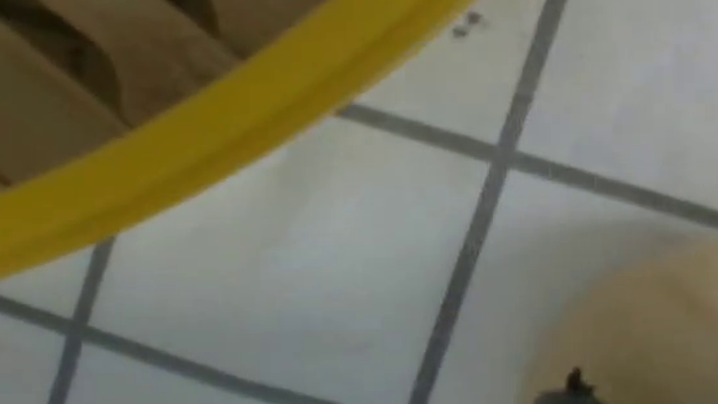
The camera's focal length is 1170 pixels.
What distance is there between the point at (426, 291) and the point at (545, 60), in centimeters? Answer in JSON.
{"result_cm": 3.4}
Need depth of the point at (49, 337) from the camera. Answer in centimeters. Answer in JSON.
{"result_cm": 16.0}
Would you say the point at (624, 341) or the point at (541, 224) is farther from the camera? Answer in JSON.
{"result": "point at (541, 224)"}
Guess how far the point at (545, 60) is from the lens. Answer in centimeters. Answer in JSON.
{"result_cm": 15.5}
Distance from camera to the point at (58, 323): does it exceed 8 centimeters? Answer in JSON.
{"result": true}
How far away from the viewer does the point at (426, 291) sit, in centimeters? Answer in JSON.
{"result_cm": 15.8}
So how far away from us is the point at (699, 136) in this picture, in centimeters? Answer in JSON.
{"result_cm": 15.5}
